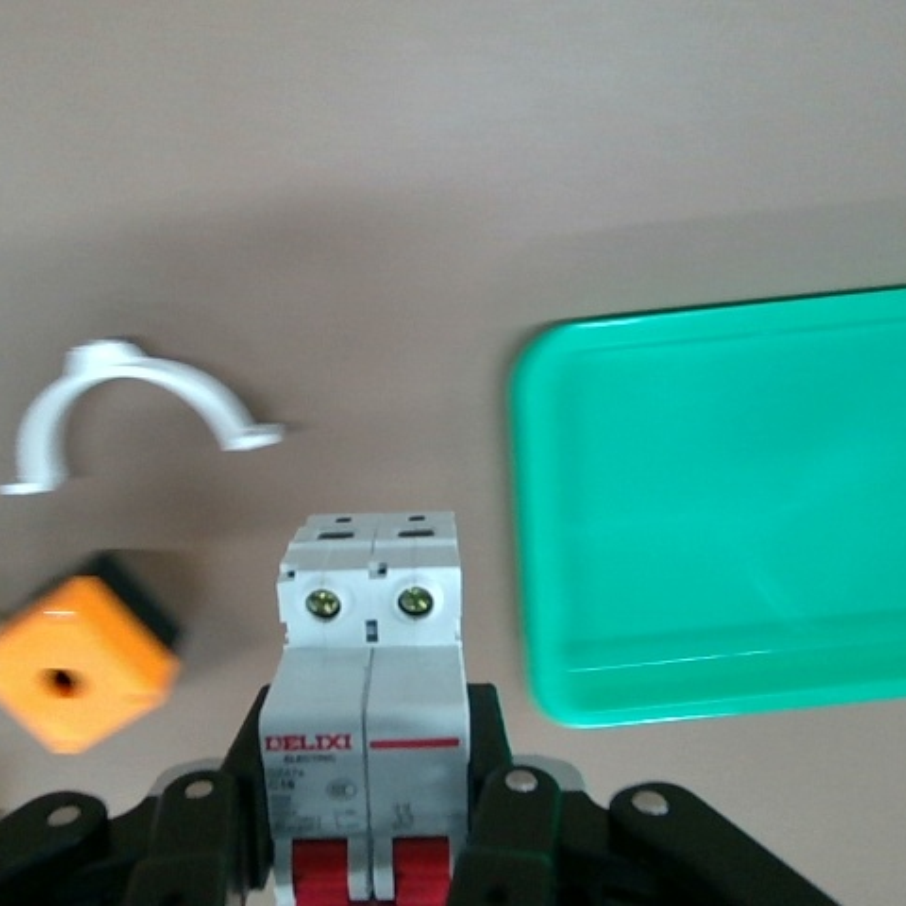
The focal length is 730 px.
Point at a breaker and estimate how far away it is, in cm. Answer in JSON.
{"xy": [365, 716], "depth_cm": 12.8}
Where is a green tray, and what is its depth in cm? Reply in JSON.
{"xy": [771, 491], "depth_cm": 43.6}
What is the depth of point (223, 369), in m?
0.402
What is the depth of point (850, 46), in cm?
34.8
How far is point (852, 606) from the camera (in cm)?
46.9
